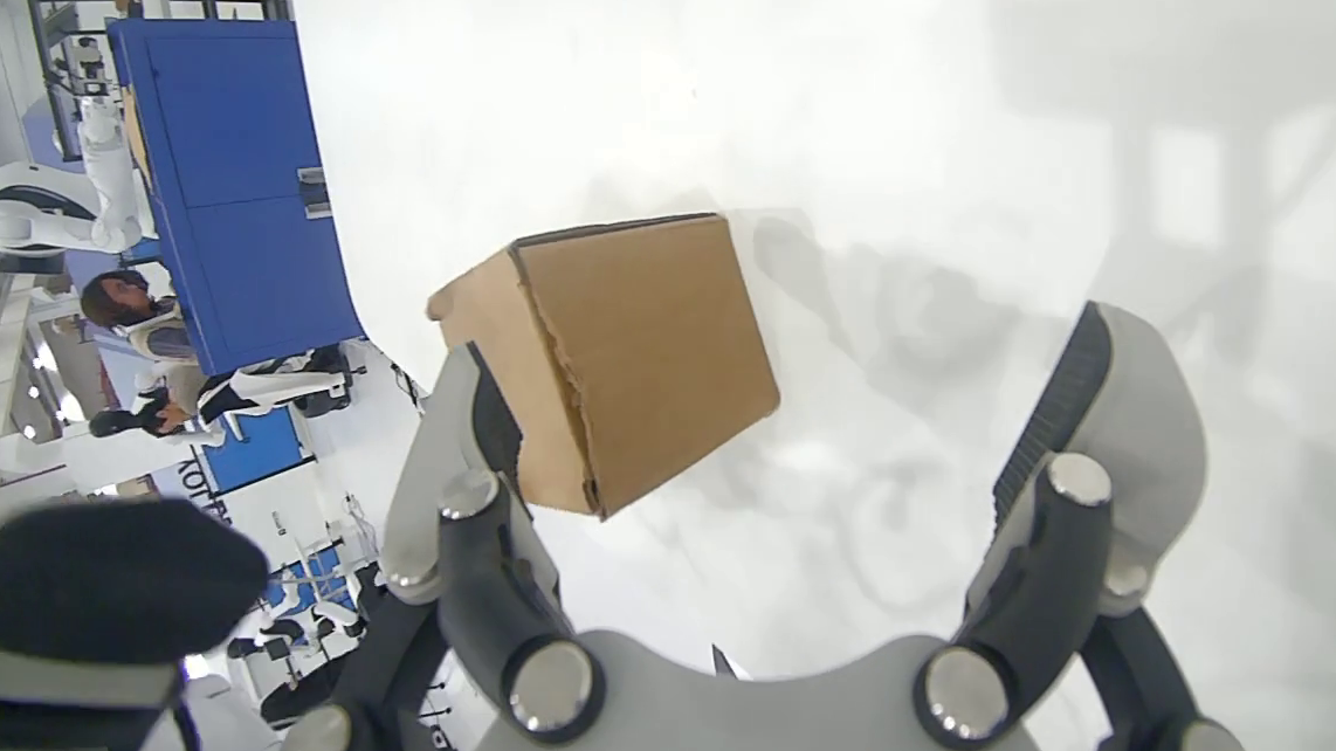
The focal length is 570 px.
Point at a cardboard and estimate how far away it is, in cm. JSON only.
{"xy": [622, 350], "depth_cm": 16.9}
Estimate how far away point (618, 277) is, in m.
0.171
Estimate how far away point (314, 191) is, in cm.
105.0
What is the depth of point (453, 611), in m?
0.067
